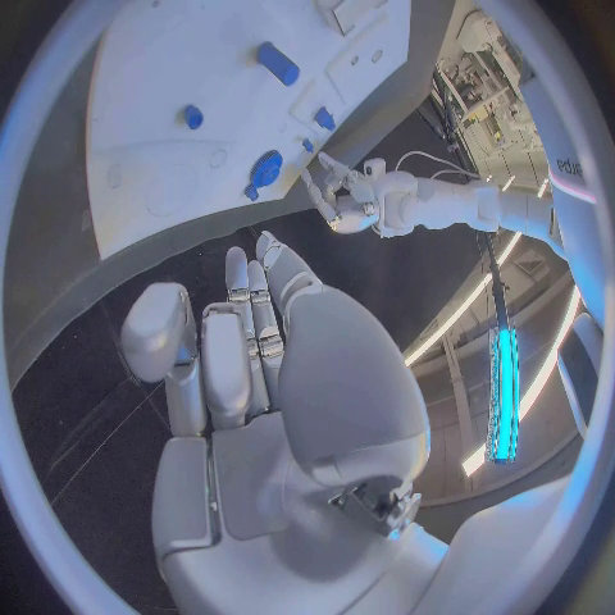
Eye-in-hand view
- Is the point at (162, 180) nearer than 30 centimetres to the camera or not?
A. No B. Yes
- B
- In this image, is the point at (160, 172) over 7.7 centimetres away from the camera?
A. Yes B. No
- A
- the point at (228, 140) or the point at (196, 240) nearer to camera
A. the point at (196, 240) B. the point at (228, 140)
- B
